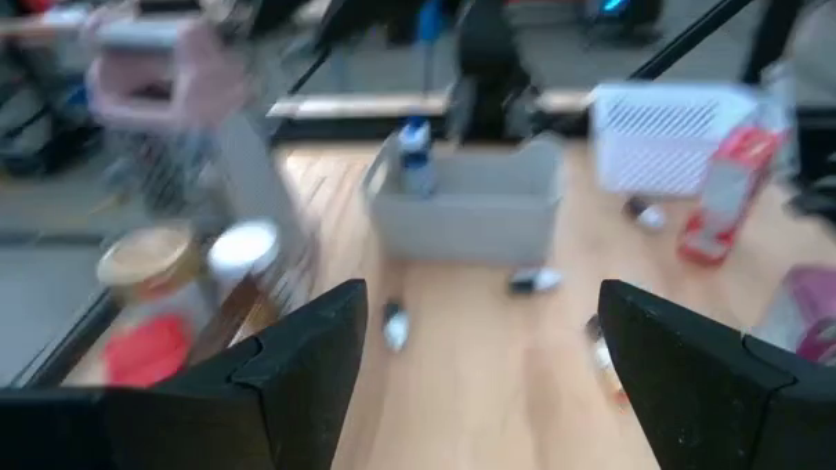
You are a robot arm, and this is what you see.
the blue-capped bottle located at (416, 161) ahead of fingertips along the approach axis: 15.3 inches
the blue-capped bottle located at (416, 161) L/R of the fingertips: left
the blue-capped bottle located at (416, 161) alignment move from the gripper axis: left 1.7 inches; down 1.8 inches
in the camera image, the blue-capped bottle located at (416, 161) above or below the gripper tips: above
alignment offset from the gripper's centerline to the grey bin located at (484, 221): right 0.9 inches; down 3.2 inches
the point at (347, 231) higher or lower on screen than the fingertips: higher
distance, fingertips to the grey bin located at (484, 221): 11.9 inches
